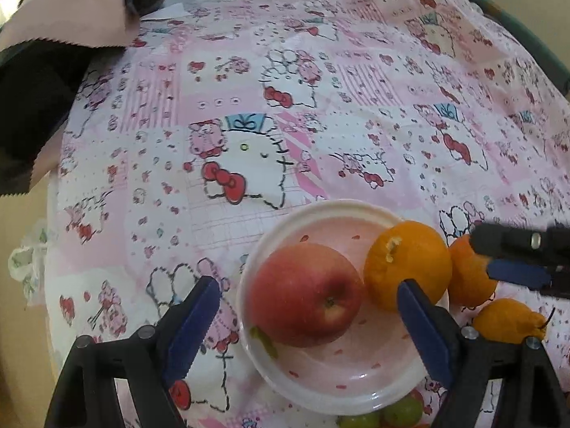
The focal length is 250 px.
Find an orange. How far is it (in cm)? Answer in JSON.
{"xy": [408, 264], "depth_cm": 18.3}
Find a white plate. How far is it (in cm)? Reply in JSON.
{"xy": [347, 392], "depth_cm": 17.4}
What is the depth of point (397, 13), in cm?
47.6
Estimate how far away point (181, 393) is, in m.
0.15
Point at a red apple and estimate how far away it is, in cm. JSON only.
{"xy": [306, 294], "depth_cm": 15.4}
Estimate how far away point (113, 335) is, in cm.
16.0
